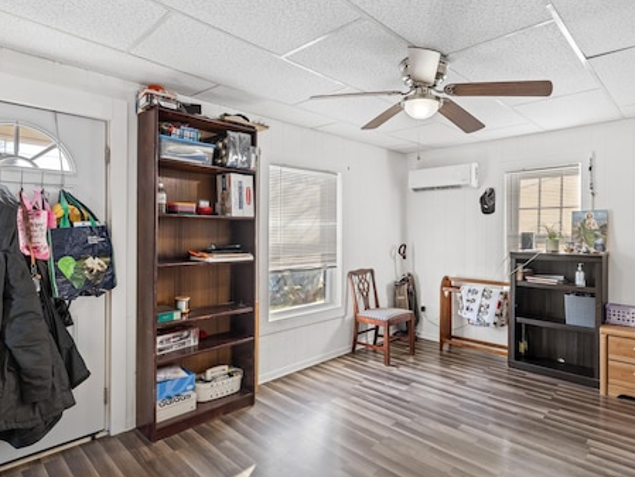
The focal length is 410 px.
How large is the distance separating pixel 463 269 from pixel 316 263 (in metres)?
1.81

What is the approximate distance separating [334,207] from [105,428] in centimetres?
287

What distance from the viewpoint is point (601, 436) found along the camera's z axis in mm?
2750

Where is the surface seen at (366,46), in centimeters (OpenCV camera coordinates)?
(28, -106, 223)

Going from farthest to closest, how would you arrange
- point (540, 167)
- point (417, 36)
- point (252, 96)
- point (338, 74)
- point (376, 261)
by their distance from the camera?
point (376, 261) → point (540, 167) → point (252, 96) → point (338, 74) → point (417, 36)

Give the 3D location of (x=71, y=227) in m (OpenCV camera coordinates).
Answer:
(-1.54, -0.07, 2.58)

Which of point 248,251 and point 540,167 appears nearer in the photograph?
point 248,251

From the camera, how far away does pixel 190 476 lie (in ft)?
7.73

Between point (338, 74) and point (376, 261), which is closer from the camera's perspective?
point (338, 74)

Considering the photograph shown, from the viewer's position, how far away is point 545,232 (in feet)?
13.6

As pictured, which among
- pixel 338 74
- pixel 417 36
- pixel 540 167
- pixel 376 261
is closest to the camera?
pixel 417 36

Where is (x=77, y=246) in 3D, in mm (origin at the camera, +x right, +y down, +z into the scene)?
(-1515, 54, 2597)

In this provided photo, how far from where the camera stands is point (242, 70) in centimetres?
265

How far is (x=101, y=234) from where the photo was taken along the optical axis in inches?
107

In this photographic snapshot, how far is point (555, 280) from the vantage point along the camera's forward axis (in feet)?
12.6

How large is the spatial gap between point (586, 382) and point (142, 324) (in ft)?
12.4

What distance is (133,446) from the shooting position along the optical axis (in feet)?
8.81

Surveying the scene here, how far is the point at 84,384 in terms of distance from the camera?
272 cm

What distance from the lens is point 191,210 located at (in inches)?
117

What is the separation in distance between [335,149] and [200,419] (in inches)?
114

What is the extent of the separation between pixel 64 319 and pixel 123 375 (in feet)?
1.95

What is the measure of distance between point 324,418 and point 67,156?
2.54 metres

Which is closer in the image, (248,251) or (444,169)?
(248,251)
